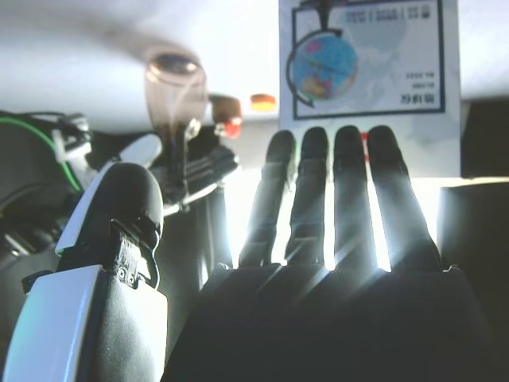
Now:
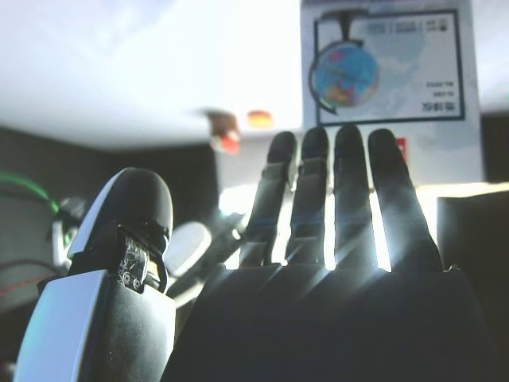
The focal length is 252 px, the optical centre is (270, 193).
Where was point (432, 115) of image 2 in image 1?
[410, 108]
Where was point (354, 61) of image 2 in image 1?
[332, 52]
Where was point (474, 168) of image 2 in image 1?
[453, 162]
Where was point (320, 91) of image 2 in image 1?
[298, 84]
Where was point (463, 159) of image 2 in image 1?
[441, 153]
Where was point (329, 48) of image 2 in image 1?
[307, 37]
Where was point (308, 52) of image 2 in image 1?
[286, 43]
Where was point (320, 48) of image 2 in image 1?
[298, 38]
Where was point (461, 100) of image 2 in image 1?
[442, 92]
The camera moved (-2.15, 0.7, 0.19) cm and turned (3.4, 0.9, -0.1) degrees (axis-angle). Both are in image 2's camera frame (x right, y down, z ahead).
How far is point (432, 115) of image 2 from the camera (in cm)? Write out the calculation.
Same point in image 1: (410, 108)
Lens distortion: small
Corrected for the turn = (410, 108) rotated by (-3.4, -0.9, 0.1) degrees = (403, 125)
Shift in x = 403 - 432 = -29 px
Pixels from centre = 403 - 270 = 133 px
Depth = (focal length * move right - pixels from centre * move ahead) / shift = (252 * (-2.15) - 133 * 0.19) / (-29) = (-541.8 - 25.27) / (-29) = -567.07 / (-29) = 19.6 cm
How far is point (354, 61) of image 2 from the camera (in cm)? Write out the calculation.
Same point in image 1: (332, 52)
Lens distortion: small
Corrected for the turn = (332, 52) rotated by (-3.4, -0.9, 0.1) degrees = (326, 72)
Shift in x = 326 - 354 = -28 px
Pixels from centre = 326 - 270 = 56 px
Depth = (focal length * move right - pixels from centre * move ahead) / shift = (252 * (-2.15) - 56 * 0.19) / (-28) = (-541.8 - 10.64) / (-28) = -552.44 / (-28) = 19.7 cm
